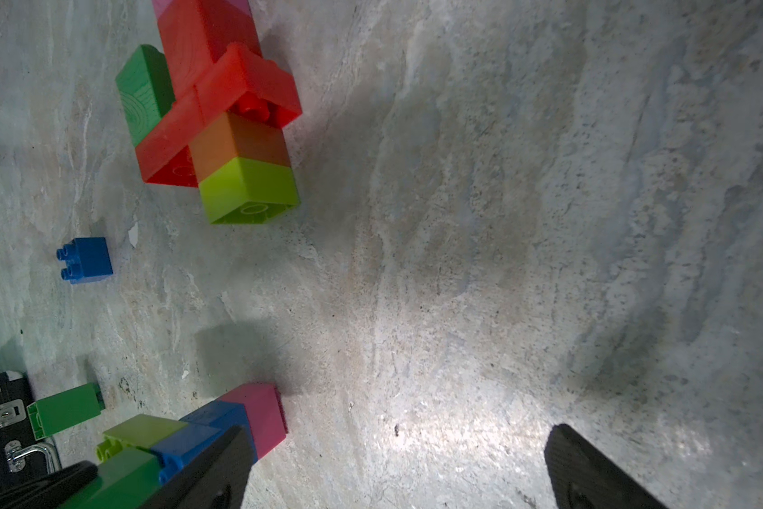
Is the blue brick at 86,252 on the left or right of the gripper as seen in the photo? Answer in JSON.

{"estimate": "left"}

Based on this wrist cam shot, is the small green lego brick at 249,191 left of where the TCP is now? Answer in JSON.

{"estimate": true}

remaining end effector advance to the blue brick at 86,252? Give it in m. Round it. Answer in JSON.

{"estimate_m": 0.17}

